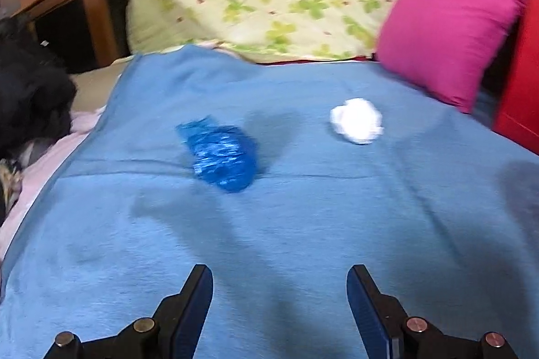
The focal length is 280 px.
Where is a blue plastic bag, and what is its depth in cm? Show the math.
Location: (226, 155)
Edge pixels: (203, 180), (227, 126)
Apparent size = sqrt((227 - 203)**2 + (180 - 126)**2) = 59 px
Physical size ~ 6.3 cm
Depth = focal length * physical size / apparent size = 280 * 6.3 / 59 = 29.9 cm
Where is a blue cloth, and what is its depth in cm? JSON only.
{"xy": [447, 211], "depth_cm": 25.0}
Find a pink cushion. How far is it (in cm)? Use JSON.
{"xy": [447, 25], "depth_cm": 40.1}
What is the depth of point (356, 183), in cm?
29.5
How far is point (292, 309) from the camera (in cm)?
19.5
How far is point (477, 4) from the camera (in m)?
0.34
